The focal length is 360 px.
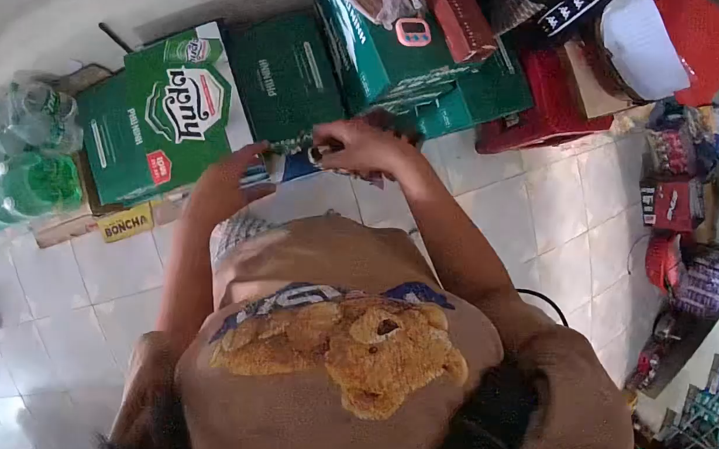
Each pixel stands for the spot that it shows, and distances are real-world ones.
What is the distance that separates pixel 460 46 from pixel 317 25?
42.0 centimetres

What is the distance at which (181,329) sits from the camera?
35.9 centimetres

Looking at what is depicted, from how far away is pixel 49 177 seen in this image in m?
0.657

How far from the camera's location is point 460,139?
1507 millimetres

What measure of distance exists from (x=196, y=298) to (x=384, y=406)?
0.282 m

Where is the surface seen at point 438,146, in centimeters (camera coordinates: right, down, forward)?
(34.8, -32.9, 150.0)

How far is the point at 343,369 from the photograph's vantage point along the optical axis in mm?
199

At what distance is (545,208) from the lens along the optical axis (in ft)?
5.073

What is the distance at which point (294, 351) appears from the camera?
210mm

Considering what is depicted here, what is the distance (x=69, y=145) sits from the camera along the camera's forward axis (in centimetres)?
79.0

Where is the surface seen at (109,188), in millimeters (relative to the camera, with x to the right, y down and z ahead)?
(-714, -104, 848)

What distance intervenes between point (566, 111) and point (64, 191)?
4.649 feet

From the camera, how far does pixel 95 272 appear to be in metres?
1.157

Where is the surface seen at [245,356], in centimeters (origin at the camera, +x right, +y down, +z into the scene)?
(-7.0, 8.5, 20.8)

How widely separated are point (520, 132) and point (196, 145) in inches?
37.00

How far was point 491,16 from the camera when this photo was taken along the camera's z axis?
82.4cm
